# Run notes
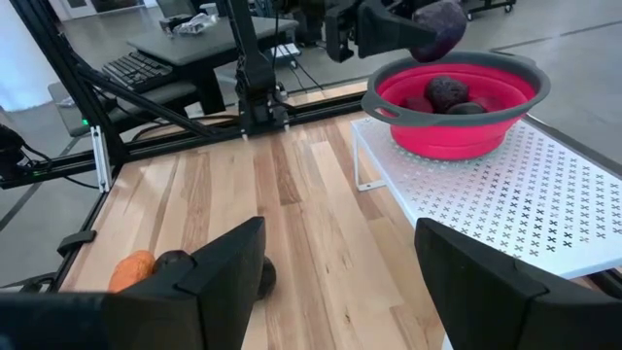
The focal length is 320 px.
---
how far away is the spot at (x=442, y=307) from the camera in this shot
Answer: Depth: 8.6 cm.
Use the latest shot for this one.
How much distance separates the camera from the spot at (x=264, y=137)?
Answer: I'd say 77.7 cm.
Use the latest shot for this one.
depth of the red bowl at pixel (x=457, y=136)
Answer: It's 33.8 cm away.
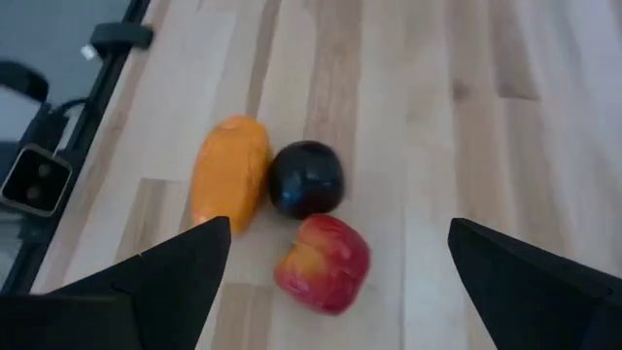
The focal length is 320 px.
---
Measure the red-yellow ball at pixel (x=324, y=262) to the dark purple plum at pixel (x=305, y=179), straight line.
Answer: About 5.6 cm, straight-line.
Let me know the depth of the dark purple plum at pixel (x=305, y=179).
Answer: Its depth is about 21.4 cm.
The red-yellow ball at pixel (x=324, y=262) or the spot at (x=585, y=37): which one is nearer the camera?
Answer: Should be the red-yellow ball at pixel (x=324, y=262).
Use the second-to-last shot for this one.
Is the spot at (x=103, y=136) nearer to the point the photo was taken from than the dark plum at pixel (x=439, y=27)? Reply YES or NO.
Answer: NO
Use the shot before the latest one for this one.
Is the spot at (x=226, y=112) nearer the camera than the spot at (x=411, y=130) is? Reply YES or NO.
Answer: NO
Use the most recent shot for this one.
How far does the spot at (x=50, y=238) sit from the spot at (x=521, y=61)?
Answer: Close to 45.3 cm.
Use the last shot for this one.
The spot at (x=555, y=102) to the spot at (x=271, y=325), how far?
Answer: Straight line: 31.8 cm.
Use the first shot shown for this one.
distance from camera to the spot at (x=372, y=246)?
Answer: About 47.3 cm.
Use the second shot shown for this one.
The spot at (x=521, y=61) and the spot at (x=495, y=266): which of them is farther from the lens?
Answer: The spot at (x=521, y=61) is more distant.
